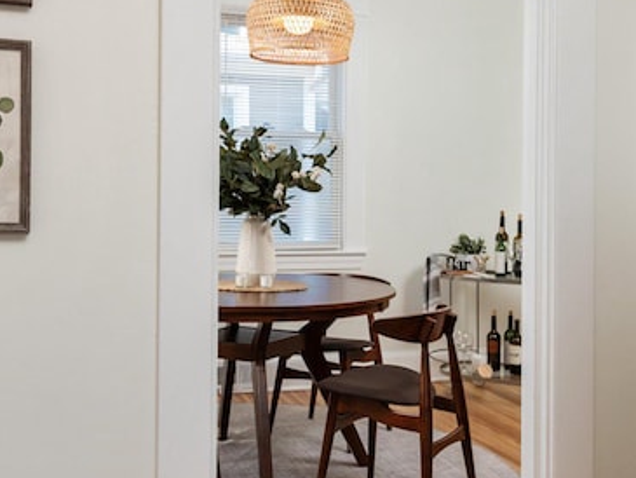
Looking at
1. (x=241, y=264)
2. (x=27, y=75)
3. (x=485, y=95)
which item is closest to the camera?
(x=27, y=75)

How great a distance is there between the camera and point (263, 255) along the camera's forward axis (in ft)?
10.9

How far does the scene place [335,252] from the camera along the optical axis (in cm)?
517

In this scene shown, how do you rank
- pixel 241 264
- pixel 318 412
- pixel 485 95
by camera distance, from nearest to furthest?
pixel 241 264, pixel 318 412, pixel 485 95

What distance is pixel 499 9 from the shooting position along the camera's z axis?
18.1 feet

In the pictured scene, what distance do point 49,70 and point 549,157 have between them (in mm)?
1241

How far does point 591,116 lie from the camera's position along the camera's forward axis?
2.03m

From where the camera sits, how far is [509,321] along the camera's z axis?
534cm

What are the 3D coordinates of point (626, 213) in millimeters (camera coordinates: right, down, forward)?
(823, -67, 2071)

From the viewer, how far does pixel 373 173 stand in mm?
5251

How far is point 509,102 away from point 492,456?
110 inches

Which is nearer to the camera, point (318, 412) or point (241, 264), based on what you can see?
point (241, 264)

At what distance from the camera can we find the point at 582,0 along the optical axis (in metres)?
2.01

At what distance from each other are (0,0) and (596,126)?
57.8 inches

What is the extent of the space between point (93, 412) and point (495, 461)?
2.53m

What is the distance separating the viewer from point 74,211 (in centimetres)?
155

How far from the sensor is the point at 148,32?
5.17 feet

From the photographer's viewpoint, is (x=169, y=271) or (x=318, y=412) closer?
(x=169, y=271)

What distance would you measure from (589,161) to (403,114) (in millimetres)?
3355

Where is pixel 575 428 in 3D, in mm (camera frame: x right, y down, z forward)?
(671, 493, 2016)

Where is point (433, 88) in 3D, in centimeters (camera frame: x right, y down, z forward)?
(80, -105, 539)

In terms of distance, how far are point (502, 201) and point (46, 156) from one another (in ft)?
14.6
